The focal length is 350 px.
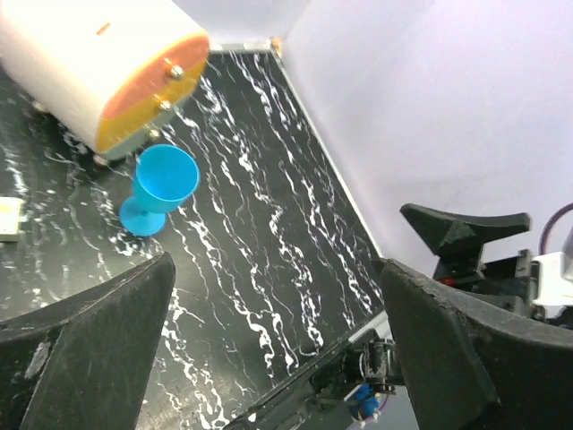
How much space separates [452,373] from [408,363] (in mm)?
31

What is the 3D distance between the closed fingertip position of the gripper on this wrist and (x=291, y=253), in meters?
0.58

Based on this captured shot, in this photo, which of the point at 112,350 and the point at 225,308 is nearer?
the point at 112,350

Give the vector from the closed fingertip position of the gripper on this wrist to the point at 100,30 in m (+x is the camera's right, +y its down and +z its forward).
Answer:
(-0.209, -0.239, 0.258)

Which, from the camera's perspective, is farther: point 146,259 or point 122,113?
point 146,259

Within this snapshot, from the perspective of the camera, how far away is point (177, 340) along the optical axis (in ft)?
1.82

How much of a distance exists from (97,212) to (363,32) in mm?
662

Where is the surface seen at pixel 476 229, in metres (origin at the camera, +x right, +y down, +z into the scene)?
(0.204, 0.013, 0.361)

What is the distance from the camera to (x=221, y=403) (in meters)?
0.56

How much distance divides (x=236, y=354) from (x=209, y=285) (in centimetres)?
12.6

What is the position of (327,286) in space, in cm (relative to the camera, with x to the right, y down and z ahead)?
(10.0, 14.5, 74.5)

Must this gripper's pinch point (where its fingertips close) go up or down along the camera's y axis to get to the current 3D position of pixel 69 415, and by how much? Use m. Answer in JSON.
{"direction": "down", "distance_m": 0.026}

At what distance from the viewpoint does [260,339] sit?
0.63m

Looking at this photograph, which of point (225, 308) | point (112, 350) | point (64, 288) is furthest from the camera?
point (225, 308)

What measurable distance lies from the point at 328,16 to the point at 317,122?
0.819ft

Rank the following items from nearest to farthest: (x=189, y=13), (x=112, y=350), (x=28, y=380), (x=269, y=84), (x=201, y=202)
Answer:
(x=28, y=380), (x=112, y=350), (x=201, y=202), (x=189, y=13), (x=269, y=84)

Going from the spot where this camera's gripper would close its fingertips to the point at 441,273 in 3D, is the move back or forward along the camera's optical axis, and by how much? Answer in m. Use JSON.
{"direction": "forward", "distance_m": 0.231}

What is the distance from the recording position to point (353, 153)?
0.88 metres

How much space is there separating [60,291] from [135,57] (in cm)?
33.9

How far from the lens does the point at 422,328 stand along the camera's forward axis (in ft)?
0.34

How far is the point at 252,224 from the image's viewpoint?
705mm

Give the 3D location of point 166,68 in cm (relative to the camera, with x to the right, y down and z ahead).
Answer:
(-15.1, -19.9, 46.6)

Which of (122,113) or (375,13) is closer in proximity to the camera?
(122,113)

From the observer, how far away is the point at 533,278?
0.30 metres

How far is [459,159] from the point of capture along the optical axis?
27.32 inches

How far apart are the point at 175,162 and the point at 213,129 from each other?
0.26m

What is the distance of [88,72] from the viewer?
0.41 meters
